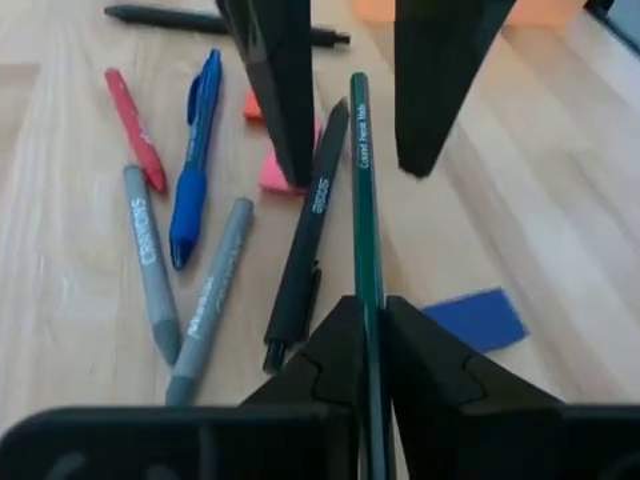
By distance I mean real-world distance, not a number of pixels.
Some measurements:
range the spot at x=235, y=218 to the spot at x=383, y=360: 10 cm
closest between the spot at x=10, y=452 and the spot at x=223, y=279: The spot at x=10, y=452
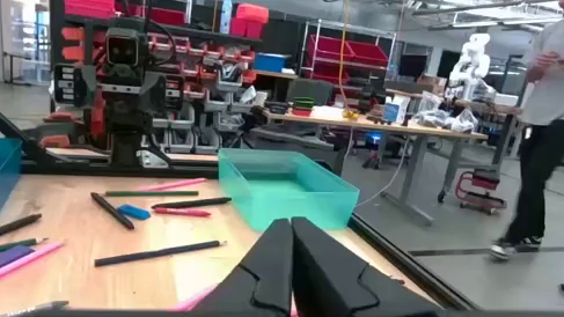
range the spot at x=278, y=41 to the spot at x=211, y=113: 246 cm
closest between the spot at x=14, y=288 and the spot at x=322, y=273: The spot at x=322, y=273
